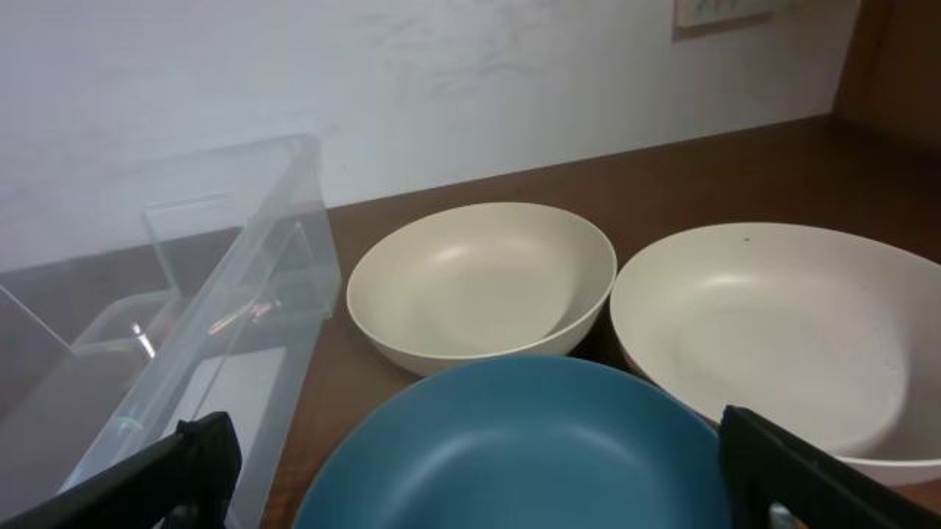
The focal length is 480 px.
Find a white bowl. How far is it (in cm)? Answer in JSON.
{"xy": [481, 285], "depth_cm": 42.3}
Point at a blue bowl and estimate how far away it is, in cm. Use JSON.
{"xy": [527, 441], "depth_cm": 27.3}
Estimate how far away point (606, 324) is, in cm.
35.7
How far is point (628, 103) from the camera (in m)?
0.592
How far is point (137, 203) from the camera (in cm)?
43.0
